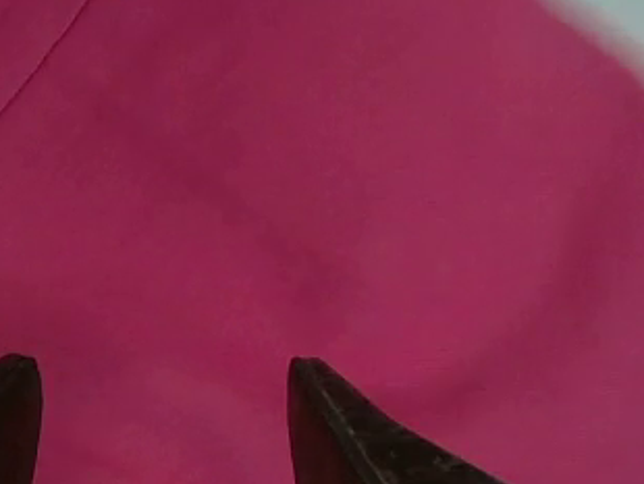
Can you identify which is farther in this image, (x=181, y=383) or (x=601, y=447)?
(x=601, y=447)

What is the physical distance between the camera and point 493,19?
279 mm

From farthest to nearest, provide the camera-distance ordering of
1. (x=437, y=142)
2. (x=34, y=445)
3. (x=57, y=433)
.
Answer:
1. (x=437, y=142)
2. (x=57, y=433)
3. (x=34, y=445)

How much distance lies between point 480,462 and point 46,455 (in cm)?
14.1

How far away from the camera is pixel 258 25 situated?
0.254 m

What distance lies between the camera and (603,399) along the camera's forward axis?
29.3 cm

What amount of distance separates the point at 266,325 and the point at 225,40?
8.9cm

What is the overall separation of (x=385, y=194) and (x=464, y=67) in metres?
0.049

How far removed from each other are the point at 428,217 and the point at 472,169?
22 millimetres

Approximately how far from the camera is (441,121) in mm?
271

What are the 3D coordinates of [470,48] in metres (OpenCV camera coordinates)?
(0.047, -0.062, 0.275)

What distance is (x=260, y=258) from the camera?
0.830 feet

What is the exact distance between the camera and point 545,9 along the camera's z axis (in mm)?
291

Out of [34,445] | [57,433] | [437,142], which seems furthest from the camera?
[437,142]

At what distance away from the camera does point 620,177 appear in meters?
0.292

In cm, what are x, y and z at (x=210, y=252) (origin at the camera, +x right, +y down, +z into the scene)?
(-3.5, 0.3, 24.9)

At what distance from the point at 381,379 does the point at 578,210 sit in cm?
8.8

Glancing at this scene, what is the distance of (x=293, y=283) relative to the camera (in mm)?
256

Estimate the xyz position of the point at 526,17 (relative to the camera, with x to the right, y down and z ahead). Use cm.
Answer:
(6.6, -7.4, 28.5)

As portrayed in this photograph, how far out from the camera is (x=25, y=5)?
0.238 meters

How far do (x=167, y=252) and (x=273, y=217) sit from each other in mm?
35

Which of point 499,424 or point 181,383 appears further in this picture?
point 499,424

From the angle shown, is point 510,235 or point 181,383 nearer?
point 181,383
